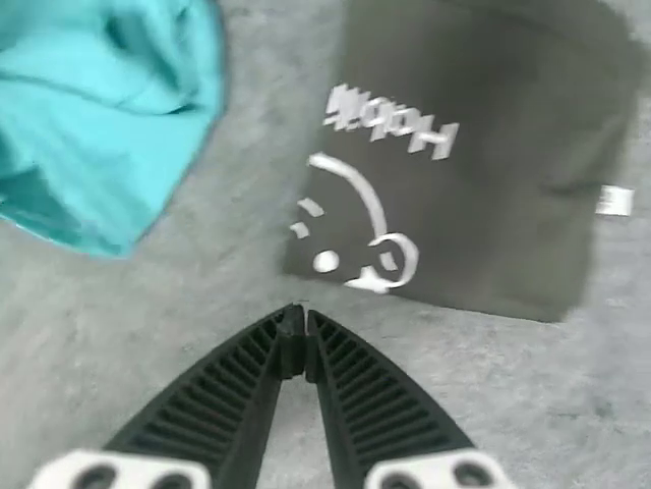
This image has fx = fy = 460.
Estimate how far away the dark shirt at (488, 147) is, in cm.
24.1
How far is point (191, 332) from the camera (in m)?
0.260
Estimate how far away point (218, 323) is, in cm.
26.1
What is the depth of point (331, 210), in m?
0.234
